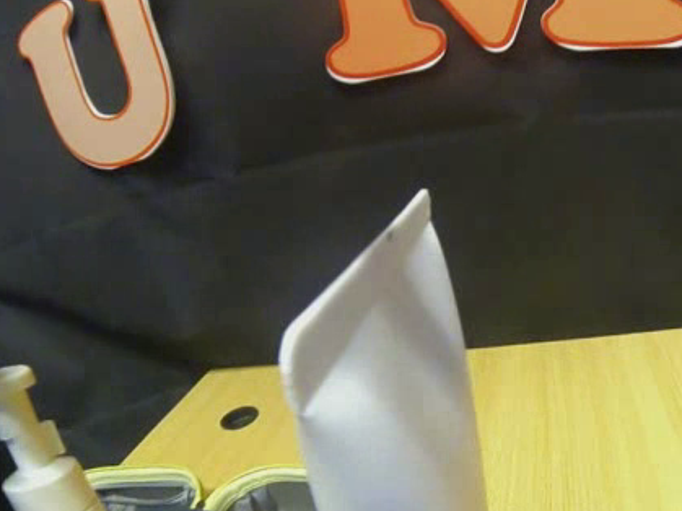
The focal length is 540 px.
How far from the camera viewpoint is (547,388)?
1.614 feet

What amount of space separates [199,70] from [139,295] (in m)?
0.310

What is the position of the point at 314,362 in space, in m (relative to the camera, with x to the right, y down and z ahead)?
(-0.004, 0.018, 0.078)

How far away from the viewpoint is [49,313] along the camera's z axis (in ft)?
2.006

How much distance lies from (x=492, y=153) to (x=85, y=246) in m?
0.487

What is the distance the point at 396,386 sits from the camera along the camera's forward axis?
8.3 centimetres

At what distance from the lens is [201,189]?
588mm

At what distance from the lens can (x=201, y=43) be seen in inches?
20.08

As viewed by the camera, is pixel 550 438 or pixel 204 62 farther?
pixel 204 62

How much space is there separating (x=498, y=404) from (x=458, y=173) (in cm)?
27.0

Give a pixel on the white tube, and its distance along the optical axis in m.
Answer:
(396, 467), 0.080 m

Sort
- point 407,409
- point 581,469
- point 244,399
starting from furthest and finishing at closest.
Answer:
point 244,399
point 581,469
point 407,409

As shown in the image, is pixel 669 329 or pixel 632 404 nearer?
pixel 632 404

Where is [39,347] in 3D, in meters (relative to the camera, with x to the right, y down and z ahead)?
(-0.417, 0.120, 0.618)

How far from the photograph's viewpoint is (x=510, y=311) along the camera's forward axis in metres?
0.567

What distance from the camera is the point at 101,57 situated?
0.530 meters

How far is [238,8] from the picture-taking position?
484 millimetres

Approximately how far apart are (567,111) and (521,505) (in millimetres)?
401
